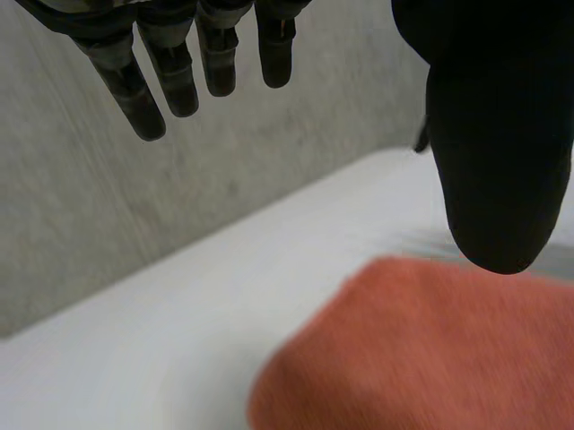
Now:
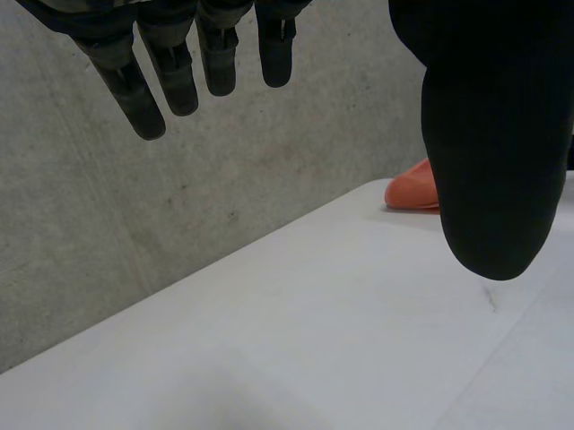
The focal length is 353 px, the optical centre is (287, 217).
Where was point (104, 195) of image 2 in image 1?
[101, 166]
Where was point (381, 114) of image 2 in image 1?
[388, 81]
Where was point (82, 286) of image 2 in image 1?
[82, 255]
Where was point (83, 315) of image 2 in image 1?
[85, 284]
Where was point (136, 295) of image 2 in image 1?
[136, 264]
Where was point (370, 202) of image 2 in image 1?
[372, 173]
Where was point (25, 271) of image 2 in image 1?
[27, 241]
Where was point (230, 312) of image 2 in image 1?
[222, 281]
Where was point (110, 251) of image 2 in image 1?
[109, 221]
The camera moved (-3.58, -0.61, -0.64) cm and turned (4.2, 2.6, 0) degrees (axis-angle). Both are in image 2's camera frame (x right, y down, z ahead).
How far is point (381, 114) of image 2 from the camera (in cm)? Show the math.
Same point in image 1: (388, 81)
Lens distortion: small
With the camera's turn undone = (388, 81) rotated by (-4.2, -2.6, 0) degrees = (369, 111)
Parallax in x = 369 - 381 = -12 px
Pixels from centre = 369 - 287 = 82 px
Depth = (focal length × move right - pixels from centre × move ahead) / parallax = (353 × (-3.58) - 82 × (-0.64)) / (-12) = (-1263.74 - (-52.48)) / (-12) = -1211.26 / (-12) = 100.9 cm
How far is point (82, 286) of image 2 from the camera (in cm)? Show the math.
Same point in image 1: (82, 255)
Lens distortion: small
With the camera's turn undone = (82, 255) rotated by (-4.2, -2.6, 0) degrees = (58, 283)
Parallax in x = 58 - 82 = -24 px
Pixels from centre = 58 - 287 = -229 px
Depth = (focal length × move right - pixels from centre × move ahead) / parallax = (353 × (-3.58) - (-229) × (-0.64)) / (-24) = (-1263.74 - 146.56) / (-24) = -1410.3 / (-24) = 58.8 cm
